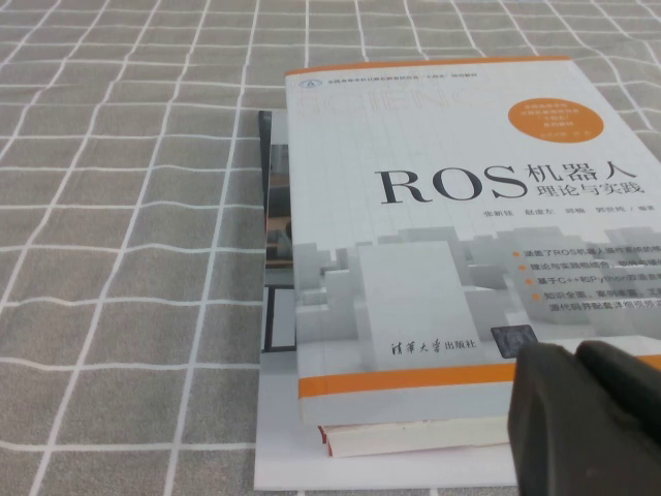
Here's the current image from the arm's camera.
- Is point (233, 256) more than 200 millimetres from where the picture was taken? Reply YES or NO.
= YES
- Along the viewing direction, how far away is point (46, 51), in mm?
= 519
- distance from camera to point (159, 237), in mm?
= 340
